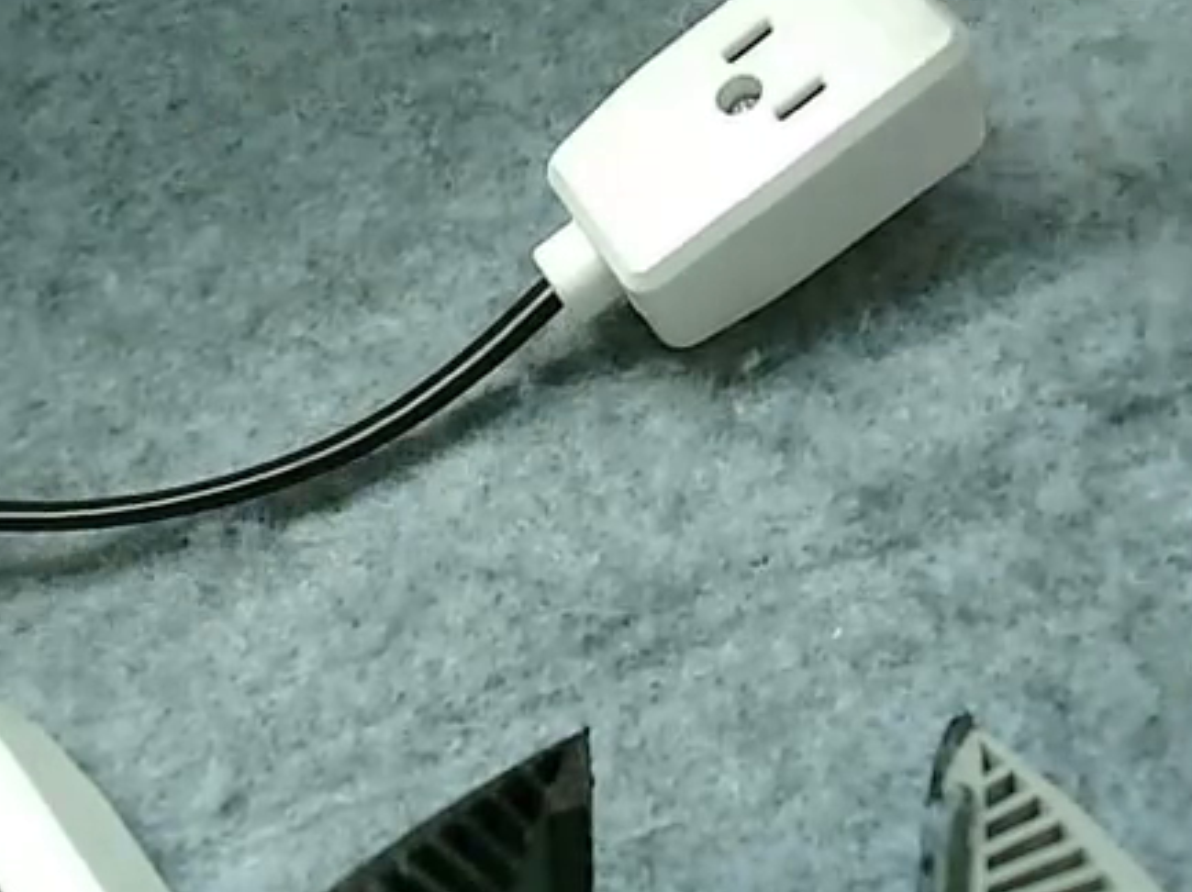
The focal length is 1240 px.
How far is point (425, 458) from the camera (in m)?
0.16
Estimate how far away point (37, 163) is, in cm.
19.8
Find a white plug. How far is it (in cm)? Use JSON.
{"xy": [821, 97], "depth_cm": 14.4}
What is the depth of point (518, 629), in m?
0.15
